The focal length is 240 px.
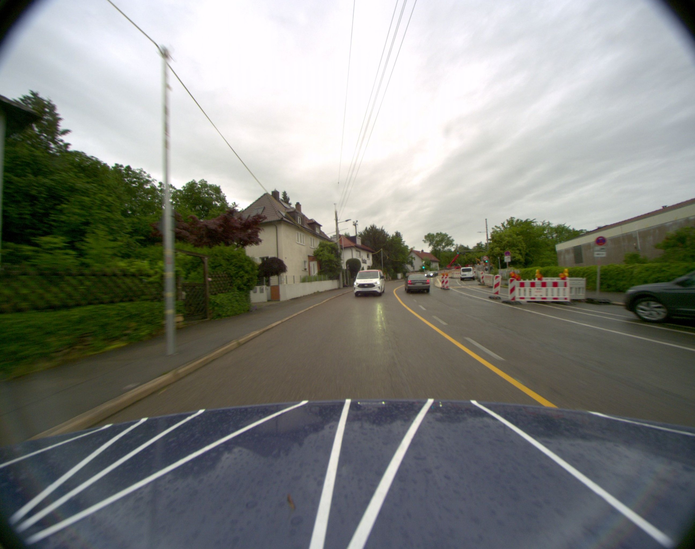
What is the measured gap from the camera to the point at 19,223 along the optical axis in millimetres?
10752

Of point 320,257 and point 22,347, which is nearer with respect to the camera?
point 22,347

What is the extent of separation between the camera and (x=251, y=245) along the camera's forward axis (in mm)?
20556

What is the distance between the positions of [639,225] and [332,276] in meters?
27.4

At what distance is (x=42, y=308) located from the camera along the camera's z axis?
4.58 metres

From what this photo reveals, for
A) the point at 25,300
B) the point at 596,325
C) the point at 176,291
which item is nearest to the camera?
the point at 25,300

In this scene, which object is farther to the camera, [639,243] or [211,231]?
[639,243]

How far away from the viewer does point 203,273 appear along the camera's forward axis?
10342 mm

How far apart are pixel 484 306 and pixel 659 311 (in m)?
5.09

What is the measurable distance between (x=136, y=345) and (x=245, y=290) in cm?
541

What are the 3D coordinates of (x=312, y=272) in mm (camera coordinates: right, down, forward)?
(-4126, -520, 27408)

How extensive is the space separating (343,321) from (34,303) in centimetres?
732

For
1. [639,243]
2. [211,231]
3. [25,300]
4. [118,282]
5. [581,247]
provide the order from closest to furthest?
[25,300] < [118,282] < [211,231] < [639,243] < [581,247]

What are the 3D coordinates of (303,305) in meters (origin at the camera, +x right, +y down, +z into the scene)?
(-2.59, 1.59, 13.79)

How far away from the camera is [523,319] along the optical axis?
824 centimetres

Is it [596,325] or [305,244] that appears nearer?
[596,325]

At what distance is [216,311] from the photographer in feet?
30.0

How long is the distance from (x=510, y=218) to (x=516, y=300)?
192 ft

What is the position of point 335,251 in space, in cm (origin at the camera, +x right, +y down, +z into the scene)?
(-152, -297, 2822)

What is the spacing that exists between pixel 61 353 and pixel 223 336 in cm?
296

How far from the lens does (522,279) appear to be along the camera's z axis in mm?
22711

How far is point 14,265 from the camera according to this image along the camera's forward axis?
28.7 feet

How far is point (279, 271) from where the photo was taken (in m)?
20.2
